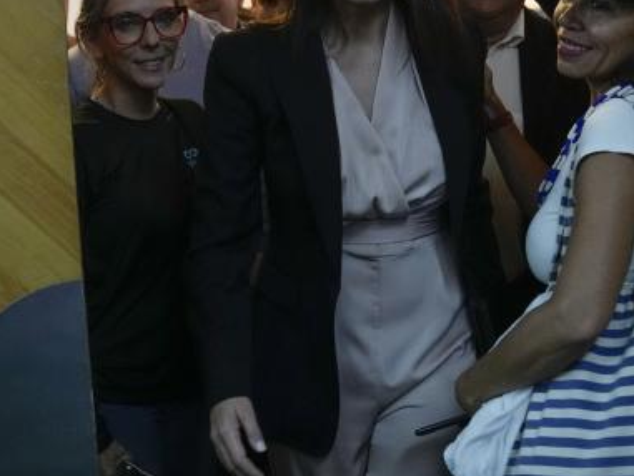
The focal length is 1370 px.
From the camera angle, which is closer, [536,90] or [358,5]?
[358,5]

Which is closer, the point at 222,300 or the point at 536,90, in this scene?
the point at 222,300

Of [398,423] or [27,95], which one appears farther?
[398,423]

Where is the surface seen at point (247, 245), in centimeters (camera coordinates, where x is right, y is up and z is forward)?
(-11, -1, 218)

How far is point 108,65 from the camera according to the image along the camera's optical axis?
254 centimetres

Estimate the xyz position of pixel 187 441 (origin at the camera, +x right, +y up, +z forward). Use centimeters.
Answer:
(-25, -40, 267)

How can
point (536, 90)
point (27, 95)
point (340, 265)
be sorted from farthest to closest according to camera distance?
point (536, 90) → point (340, 265) → point (27, 95)

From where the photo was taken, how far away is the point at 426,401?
217 cm

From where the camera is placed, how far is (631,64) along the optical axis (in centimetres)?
197

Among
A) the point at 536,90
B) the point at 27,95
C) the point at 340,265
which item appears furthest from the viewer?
the point at 536,90

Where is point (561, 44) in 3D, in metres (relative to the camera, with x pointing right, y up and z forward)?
(0.36, 0.28, 2.02)

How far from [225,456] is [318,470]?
0.70 ft

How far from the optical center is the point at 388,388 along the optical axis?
217cm

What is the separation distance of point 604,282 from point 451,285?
0.46m

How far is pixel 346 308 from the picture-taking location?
2.17m

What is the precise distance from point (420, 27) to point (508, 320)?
0.56 metres

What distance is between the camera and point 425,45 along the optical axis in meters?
2.17

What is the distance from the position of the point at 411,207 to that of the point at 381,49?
0.26 m

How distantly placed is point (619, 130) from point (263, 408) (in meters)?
0.74

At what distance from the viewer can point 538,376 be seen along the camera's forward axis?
6.12 feet

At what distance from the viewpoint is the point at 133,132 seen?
8.15ft

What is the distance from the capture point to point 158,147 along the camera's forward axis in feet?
8.17

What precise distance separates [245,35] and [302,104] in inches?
6.0
